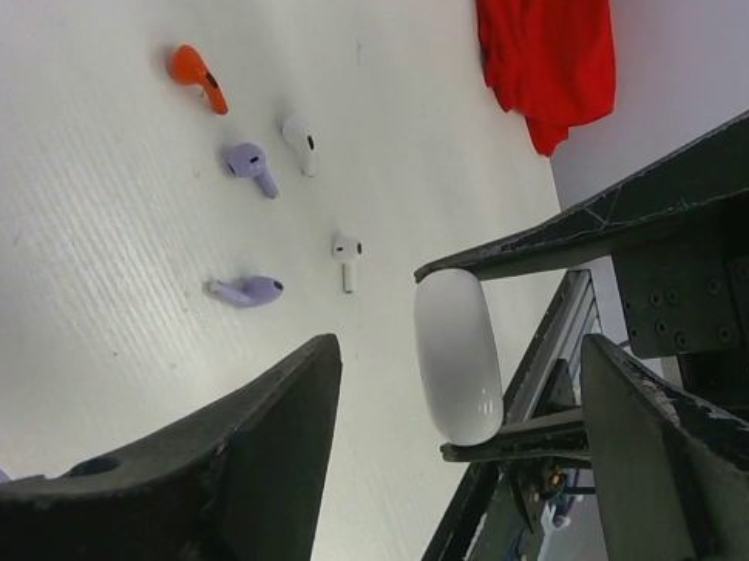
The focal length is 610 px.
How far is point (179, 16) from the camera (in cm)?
25.2
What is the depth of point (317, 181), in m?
0.326
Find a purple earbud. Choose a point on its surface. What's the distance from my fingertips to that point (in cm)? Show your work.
Where the fingertips would meet: pixel (456, 341), depth ≈ 14.9 cm
Purple earbud: pixel (257, 291), depth ≈ 26.8 cm
Ahead = object depth − fingertip depth = 26.8 − 14.9 = 11.9 cm
Right of the fingertips ≈ -9.1 cm
Down from the fingertips ≈ -0.7 cm
Total distance = √(ahead² + right² + down²) = √(11.9² + (-9.1)² + (-0.7)²) = 15.0 cm
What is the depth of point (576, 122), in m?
0.682
